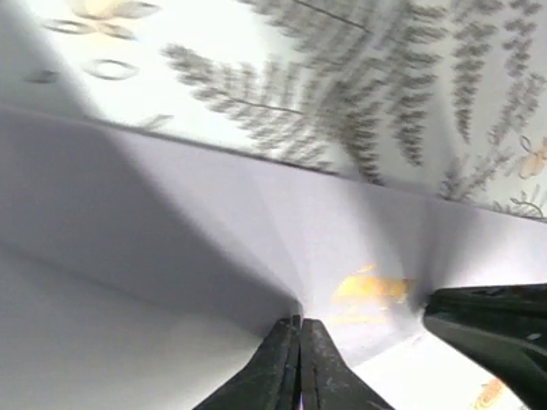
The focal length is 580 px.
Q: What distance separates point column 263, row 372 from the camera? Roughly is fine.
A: Roughly 10 centimeters
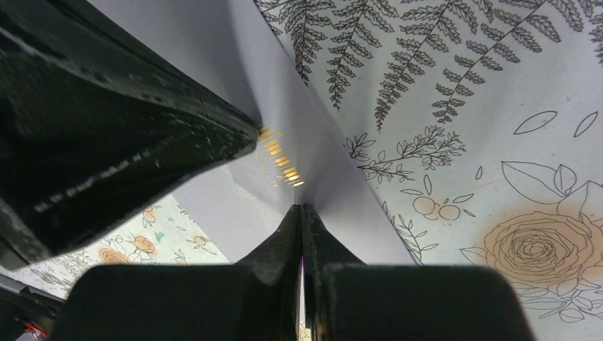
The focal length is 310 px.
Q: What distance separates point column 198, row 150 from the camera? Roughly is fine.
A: Roughly 11 centimeters
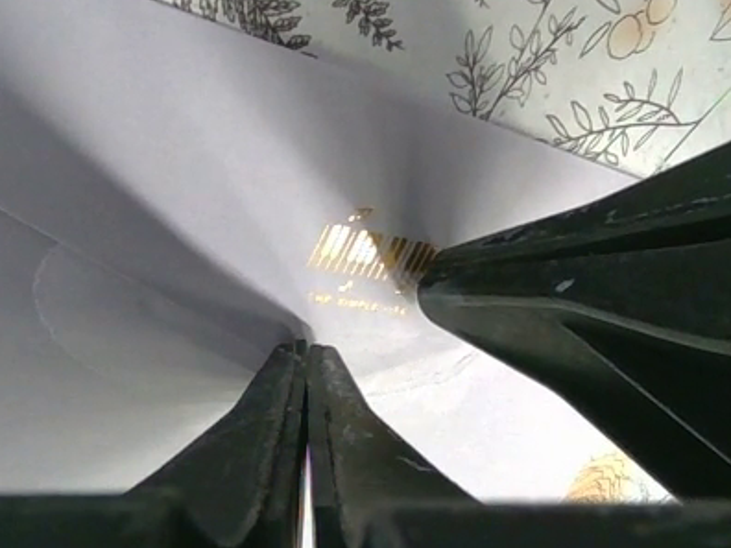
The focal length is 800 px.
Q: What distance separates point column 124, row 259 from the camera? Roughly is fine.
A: Roughly 12 centimeters
